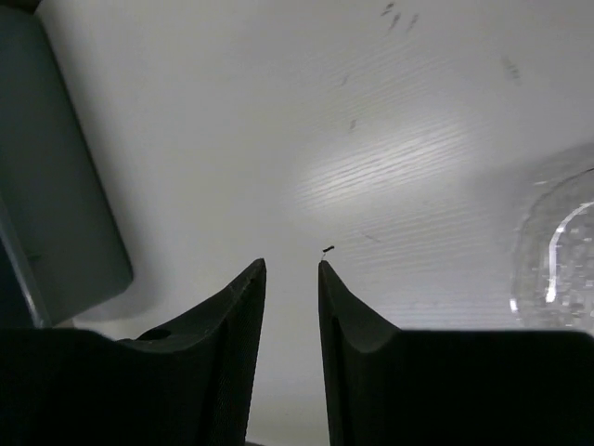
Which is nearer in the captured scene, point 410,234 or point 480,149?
point 480,149

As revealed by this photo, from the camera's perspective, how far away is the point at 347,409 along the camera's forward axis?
62mm

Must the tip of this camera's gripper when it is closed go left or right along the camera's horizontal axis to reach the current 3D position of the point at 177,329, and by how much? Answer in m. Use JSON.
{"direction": "left", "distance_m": 0.022}

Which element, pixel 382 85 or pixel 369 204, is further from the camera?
pixel 369 204

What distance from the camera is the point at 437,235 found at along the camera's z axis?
283 mm

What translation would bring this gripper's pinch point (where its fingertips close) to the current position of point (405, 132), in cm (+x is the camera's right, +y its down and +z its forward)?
(8.3, -8.7, 13.1)

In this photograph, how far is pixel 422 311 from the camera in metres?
0.306

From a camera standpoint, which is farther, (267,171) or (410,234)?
(267,171)

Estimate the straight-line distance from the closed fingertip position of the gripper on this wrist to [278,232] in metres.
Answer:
0.228

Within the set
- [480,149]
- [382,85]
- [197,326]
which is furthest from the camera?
[382,85]

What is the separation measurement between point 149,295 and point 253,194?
287mm

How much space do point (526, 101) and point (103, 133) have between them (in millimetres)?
524

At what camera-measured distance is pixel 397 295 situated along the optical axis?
12.42 inches

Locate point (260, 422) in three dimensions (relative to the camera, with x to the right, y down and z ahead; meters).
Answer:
(-0.059, 0.263, 0.472)

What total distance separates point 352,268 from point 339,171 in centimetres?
8.9

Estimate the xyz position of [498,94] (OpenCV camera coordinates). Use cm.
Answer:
(12.8, -8.3, 23.9)

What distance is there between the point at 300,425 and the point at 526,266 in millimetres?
317

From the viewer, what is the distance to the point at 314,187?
13.31 inches

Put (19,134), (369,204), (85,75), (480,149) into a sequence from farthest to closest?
(85,75)
(19,134)
(369,204)
(480,149)

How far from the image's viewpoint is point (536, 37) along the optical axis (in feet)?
0.724

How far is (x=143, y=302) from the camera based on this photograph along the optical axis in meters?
0.569

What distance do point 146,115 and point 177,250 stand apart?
0.579 ft

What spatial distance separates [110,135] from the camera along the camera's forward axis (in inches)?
20.13

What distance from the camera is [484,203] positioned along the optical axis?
0.850ft

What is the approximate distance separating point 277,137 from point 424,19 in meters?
0.159

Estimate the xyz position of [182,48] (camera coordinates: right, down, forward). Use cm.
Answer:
(-13.4, -18.6, 39.3)

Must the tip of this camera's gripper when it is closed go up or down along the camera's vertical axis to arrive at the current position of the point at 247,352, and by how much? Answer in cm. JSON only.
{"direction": "down", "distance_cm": 1.9}
